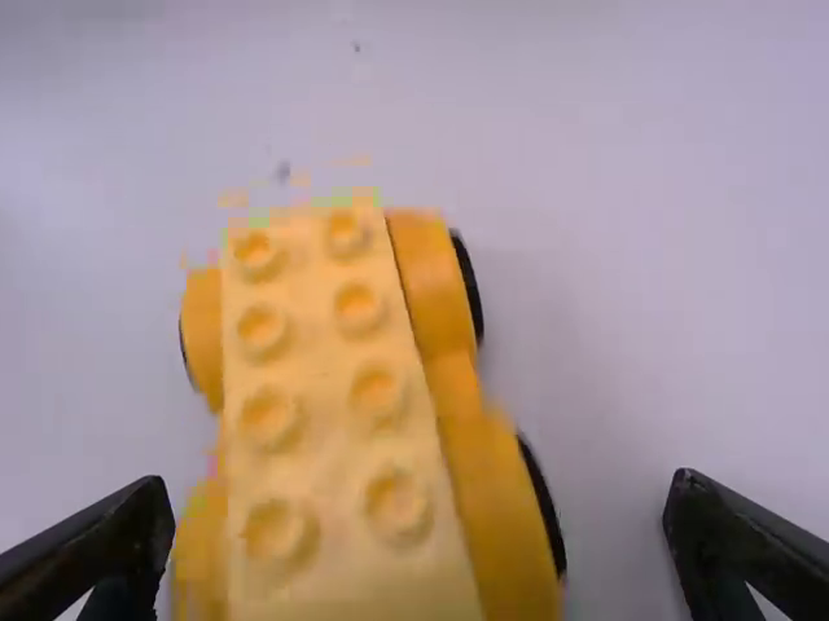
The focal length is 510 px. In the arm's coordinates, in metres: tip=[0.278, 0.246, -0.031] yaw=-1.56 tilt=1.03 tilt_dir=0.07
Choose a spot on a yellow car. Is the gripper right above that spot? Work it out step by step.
Yellow car: pixel (363, 401)
Going straight down, the gripper lands at: (419, 502)
Gap right in the image ≈ -0.006 m
Gap up in the image ≈ 0.008 m
Image right, in the arm's axes = (cos(yaw), sin(yaw)) = (cos(-1.56), sin(-1.56)) = (0.011, -1.000)
Image up, in the arm's axes = (-sin(yaw), cos(yaw)) = (1.000, 0.011)
Move = gap right · image right + gap up · image up = -0.006 · (0.011, -1.000) + 0.008 · (1.000, 0.011) = (0.008, 0.006) m
Goal = tip + move = (0.278, 0.246) + (0.008, 0.006) = (0.286, 0.252) m
Length of the move = √(0.008² + 0.006²) = 0.010 m
Lined up (within 0.02 m)? 0.010 < 0.02, so yes
